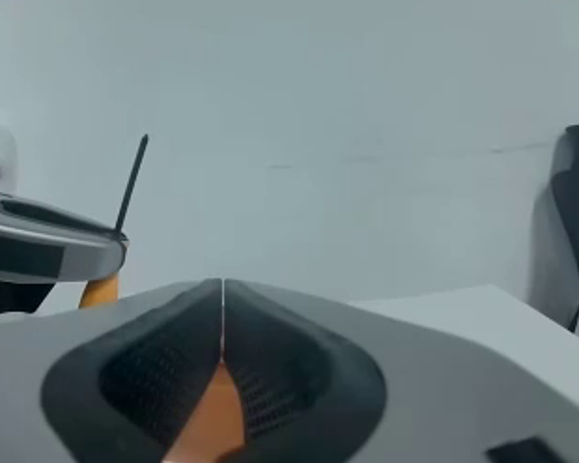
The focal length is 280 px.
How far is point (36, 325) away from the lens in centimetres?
6.4

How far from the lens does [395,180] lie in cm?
86.4

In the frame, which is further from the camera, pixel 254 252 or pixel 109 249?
pixel 254 252

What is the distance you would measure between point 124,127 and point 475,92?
3.939ft

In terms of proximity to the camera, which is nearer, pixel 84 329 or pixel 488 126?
pixel 84 329

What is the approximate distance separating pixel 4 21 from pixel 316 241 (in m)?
1.720

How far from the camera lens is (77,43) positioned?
0.714 metres

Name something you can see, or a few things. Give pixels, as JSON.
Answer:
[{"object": "orange box", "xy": [210, 411]}]

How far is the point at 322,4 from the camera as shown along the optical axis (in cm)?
72.0

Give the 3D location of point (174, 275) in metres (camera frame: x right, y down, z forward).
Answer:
(-0.377, 0.162, 0.930)

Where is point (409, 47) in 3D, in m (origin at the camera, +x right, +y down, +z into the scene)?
(0.417, -0.553, 0.765)

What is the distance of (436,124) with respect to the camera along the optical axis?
0.826 metres

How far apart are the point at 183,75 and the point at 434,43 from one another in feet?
2.776

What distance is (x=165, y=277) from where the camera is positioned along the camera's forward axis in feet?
3.059

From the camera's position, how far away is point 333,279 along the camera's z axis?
36.79 inches

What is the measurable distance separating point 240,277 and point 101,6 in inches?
44.83

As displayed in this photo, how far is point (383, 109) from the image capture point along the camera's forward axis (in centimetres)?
81.2

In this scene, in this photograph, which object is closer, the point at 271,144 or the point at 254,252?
the point at 271,144
